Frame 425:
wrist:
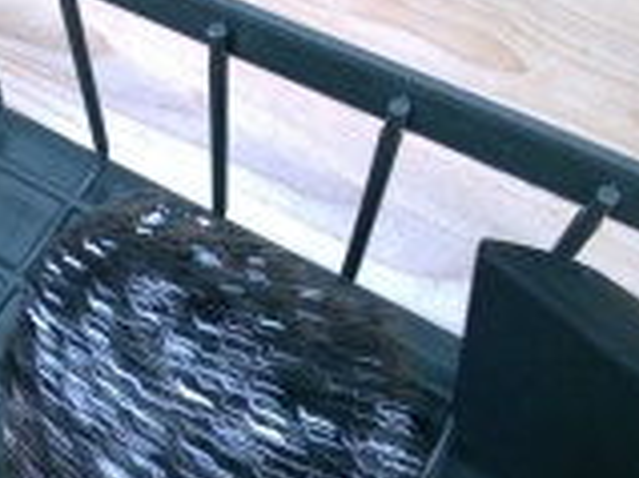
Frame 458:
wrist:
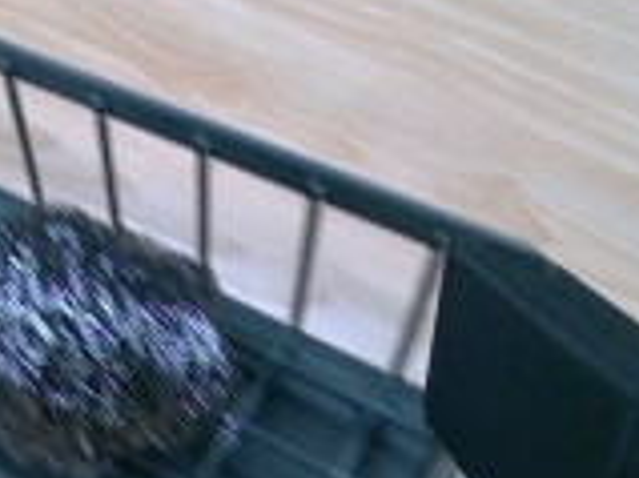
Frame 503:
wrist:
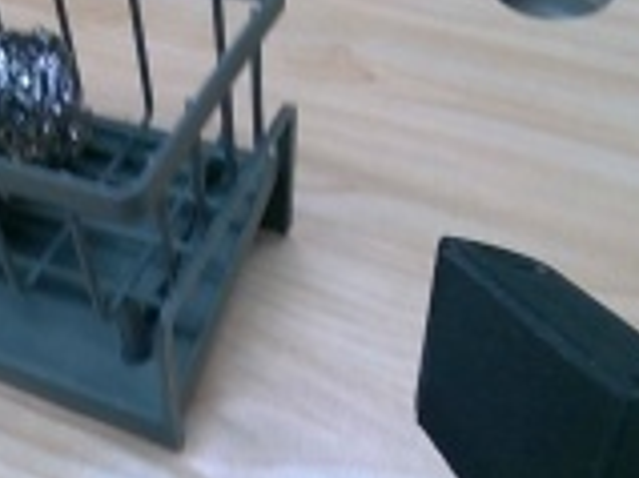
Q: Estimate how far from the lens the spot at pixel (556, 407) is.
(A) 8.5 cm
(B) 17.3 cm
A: (A)
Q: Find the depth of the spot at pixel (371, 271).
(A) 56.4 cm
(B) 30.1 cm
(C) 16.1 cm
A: (B)
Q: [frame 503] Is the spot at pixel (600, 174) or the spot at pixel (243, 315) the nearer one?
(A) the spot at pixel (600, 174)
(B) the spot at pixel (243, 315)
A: (B)
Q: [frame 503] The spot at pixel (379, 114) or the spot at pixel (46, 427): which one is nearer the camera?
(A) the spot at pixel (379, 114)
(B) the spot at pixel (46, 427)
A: (B)
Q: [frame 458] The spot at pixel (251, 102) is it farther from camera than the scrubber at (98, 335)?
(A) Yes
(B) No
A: (A)
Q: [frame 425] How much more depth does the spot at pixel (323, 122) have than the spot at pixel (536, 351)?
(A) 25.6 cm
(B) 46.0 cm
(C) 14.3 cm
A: (C)
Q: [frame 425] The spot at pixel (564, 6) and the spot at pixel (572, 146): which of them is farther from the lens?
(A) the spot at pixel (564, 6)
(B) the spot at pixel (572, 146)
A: (A)
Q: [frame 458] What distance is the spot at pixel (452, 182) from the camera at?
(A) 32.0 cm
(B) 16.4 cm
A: (A)
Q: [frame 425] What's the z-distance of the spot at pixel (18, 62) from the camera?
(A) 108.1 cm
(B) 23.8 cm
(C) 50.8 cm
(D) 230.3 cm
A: (B)
